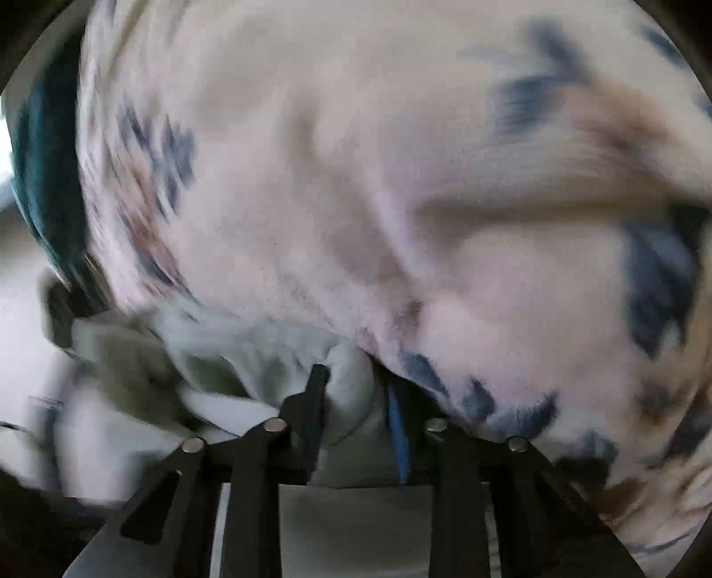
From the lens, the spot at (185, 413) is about 14.8 cm away.
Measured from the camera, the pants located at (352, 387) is 9.2 cm away.
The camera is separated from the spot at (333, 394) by 9.1 cm.
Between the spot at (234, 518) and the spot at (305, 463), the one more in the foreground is the spot at (234, 518).
